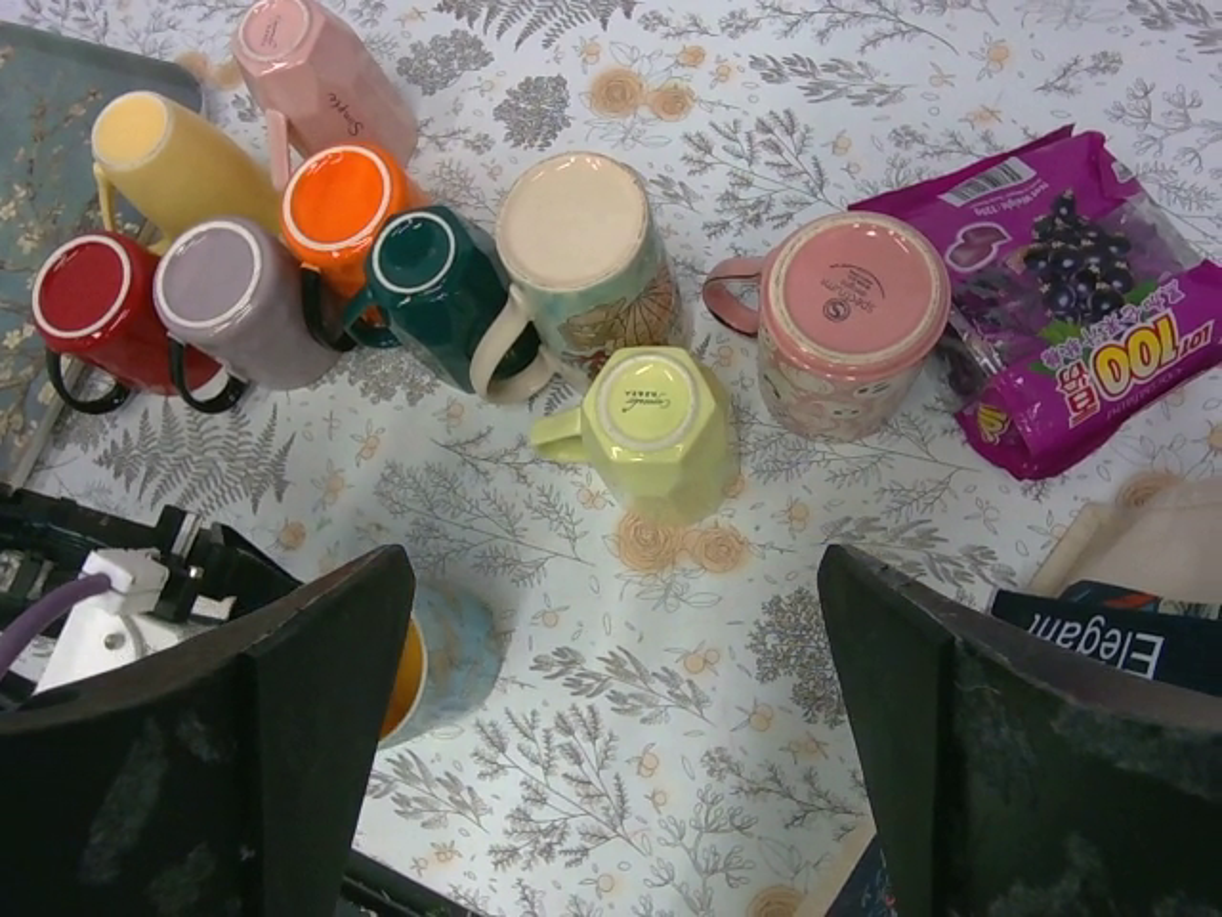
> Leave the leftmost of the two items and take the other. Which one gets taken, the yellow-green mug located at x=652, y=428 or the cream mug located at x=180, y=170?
The yellow-green mug
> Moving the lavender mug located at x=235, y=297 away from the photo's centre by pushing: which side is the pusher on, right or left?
Right
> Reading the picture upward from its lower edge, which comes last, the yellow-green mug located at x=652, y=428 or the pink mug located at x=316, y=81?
The pink mug
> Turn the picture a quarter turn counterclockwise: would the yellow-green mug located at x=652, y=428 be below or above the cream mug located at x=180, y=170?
Above
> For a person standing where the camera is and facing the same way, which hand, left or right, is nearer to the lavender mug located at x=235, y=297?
Left
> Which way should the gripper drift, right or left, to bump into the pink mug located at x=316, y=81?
Left
